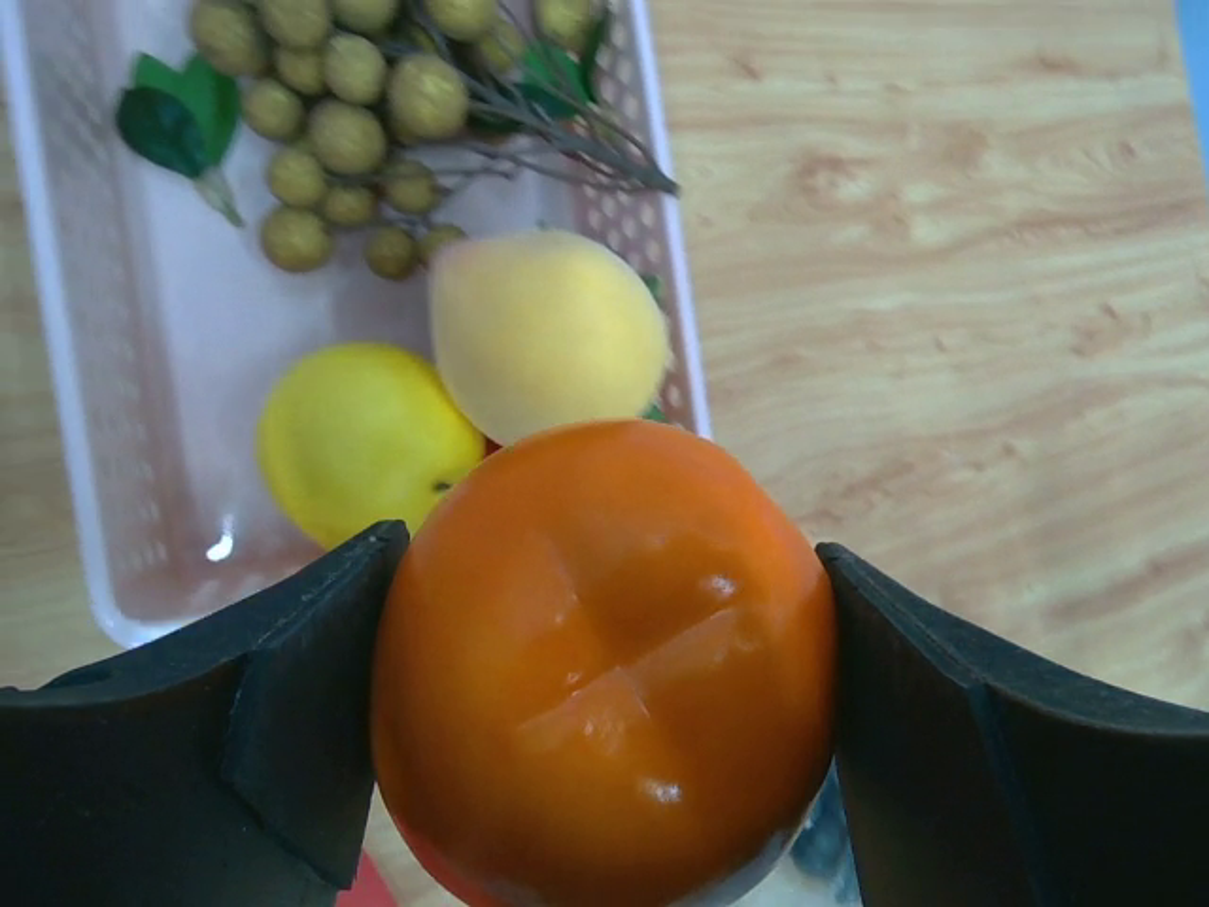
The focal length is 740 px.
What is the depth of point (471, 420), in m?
0.264
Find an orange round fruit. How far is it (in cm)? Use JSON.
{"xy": [601, 707], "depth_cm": 9.9}
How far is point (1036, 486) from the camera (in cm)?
47.3
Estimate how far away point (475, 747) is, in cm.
9.7
